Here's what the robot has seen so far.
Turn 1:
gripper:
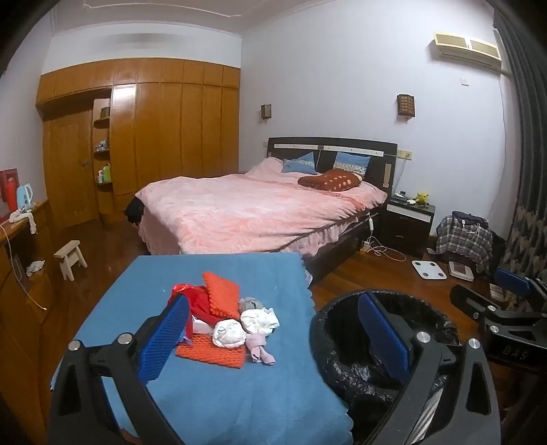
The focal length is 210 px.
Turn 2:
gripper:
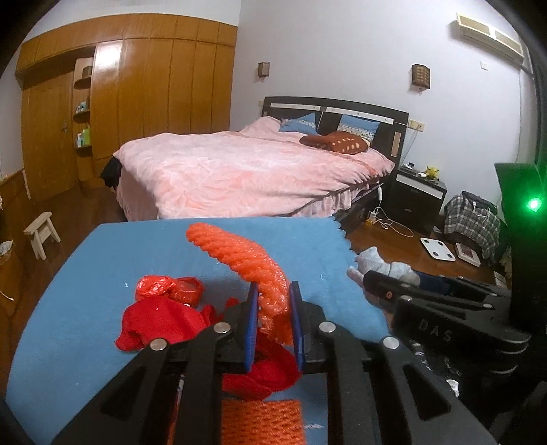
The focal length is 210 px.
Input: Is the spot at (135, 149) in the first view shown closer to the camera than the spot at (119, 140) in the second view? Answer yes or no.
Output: No
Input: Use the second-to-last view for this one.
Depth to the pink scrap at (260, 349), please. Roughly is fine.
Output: About 33 centimetres
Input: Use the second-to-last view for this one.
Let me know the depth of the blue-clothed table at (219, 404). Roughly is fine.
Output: About 24 centimetres
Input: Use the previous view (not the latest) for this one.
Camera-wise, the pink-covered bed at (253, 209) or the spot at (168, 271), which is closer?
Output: The spot at (168, 271)
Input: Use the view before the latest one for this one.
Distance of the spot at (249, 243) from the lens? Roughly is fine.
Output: About 91 centimetres
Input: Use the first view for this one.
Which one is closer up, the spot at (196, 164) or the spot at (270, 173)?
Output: The spot at (270, 173)
